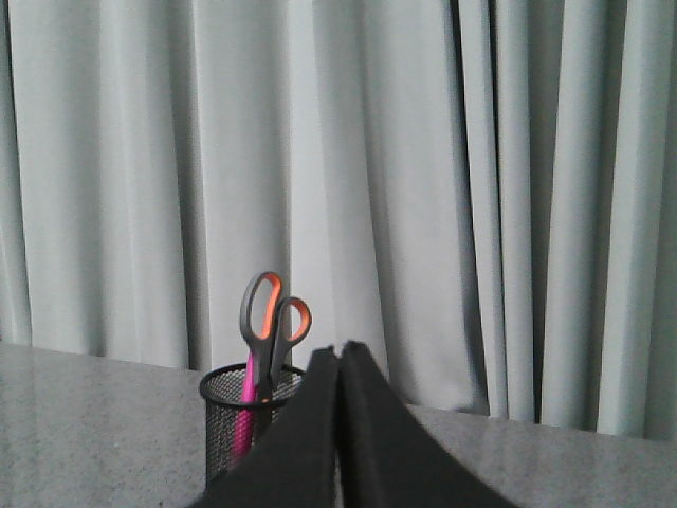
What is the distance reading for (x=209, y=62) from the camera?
2.065 feet

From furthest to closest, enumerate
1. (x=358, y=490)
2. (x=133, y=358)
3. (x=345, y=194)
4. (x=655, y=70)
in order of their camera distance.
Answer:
(x=133, y=358), (x=345, y=194), (x=655, y=70), (x=358, y=490)

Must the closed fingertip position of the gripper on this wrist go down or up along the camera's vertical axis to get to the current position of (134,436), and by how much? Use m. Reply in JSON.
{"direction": "down", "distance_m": 0.159}

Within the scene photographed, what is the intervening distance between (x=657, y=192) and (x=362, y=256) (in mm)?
314

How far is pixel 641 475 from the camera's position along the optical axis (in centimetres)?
47.7

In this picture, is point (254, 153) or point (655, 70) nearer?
point (655, 70)

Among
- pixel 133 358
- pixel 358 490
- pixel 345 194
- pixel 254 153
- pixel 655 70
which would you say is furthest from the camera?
pixel 133 358

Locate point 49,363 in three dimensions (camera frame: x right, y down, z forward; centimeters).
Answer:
(-39.3, 16.1, 70.1)

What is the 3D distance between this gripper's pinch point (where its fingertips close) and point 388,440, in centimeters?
4.3

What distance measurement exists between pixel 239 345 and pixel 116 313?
221 mm

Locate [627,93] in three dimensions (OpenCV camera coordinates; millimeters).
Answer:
(277, -145, 508)

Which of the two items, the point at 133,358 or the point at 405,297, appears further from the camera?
the point at 133,358

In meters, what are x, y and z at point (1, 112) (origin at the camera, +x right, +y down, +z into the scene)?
(-0.484, -0.185, 0.741)

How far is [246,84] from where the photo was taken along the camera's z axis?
645mm

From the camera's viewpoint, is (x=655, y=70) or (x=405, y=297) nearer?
(x=655, y=70)

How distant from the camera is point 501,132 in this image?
56.0cm

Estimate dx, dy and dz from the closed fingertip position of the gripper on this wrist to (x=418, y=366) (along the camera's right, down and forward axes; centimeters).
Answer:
(9.5, 12.4, 53.6)

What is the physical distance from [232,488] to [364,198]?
569mm

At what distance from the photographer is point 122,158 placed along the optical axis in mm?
726

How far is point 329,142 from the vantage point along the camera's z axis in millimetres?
602

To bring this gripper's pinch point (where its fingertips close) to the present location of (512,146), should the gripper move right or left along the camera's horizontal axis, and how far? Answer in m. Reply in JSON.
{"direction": "right", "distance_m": 0.181}

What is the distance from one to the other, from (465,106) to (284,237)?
0.28 meters

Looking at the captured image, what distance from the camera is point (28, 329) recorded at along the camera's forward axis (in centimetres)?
80.0

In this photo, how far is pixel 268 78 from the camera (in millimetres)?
653

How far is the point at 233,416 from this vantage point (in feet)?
1.28

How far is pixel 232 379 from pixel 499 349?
31.1cm

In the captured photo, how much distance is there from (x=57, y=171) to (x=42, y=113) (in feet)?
0.27
